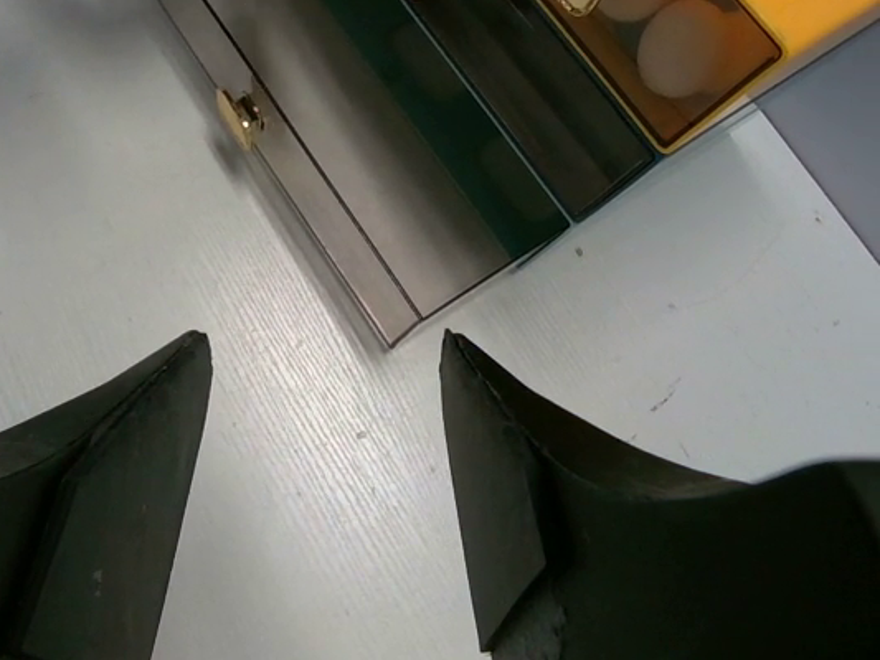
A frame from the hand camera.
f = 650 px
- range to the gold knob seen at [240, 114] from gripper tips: 27.1 centimeters
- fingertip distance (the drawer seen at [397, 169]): 30.7 centimeters
